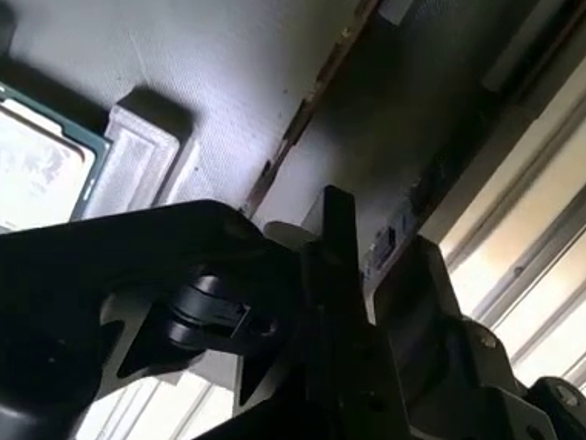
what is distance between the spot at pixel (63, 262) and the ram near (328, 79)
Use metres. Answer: Straight line: 0.084 m.
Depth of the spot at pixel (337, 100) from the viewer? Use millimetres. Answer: That's 151 mm.
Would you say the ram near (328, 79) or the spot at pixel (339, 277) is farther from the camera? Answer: The ram near (328, 79) is further away.
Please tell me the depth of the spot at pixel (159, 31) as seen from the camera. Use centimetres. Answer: 14.8 cm from the camera.
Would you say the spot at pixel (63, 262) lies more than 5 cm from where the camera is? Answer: Yes
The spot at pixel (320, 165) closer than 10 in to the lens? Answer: Yes
